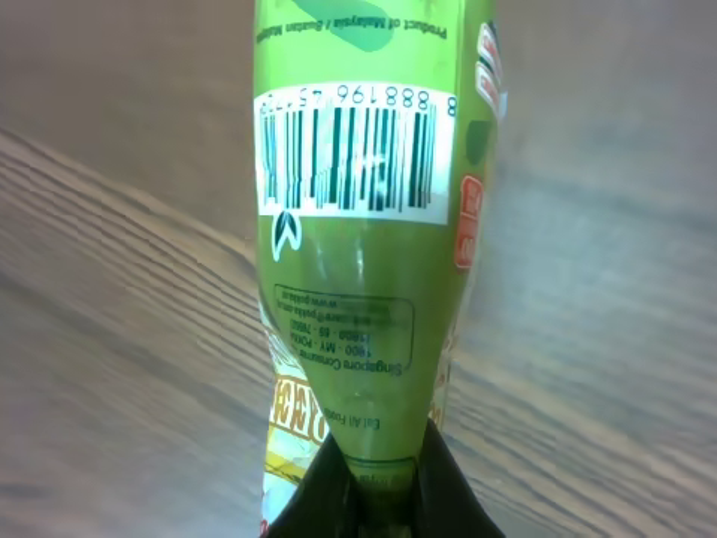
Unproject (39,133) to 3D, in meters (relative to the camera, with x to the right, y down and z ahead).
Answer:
(-0.181, -0.077, 0.283)

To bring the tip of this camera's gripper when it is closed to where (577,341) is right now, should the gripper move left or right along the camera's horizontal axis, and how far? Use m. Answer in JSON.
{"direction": "right", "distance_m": 0.094}

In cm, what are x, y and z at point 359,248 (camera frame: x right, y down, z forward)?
(0.0, -0.3, 7.3)

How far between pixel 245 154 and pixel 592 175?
17.2 cm

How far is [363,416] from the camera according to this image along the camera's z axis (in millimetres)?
74

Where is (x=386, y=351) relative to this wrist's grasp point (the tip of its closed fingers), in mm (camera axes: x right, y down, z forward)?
(-1, -22, -21)

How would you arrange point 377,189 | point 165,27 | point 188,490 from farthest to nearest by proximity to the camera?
point 165,27
point 188,490
point 377,189

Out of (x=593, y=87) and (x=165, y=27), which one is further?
(x=165, y=27)

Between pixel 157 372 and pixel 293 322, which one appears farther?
pixel 157 372

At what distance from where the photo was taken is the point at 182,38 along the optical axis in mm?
269

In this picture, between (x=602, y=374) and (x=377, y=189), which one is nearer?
(x=377, y=189)

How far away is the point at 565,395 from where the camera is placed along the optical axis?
8.35 inches

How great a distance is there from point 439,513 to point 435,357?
0.081 feet

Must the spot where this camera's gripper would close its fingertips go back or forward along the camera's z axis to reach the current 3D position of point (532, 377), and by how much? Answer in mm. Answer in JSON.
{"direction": "forward", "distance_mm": 121}

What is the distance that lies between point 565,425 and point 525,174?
0.381ft

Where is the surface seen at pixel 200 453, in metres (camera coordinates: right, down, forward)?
(-0.079, 0.093, 0.247)

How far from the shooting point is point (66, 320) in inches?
10.60

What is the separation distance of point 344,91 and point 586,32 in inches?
8.13

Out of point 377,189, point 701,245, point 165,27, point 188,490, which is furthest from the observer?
point 165,27

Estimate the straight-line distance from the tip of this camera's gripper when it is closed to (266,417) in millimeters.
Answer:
159

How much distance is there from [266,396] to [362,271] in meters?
0.186

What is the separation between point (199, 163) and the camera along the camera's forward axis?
0.260 meters

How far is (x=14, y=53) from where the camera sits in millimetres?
292

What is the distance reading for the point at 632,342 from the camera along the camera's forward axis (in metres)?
0.208

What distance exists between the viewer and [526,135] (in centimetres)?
22.6

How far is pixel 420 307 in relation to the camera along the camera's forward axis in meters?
0.075

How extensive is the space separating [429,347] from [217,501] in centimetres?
21.1
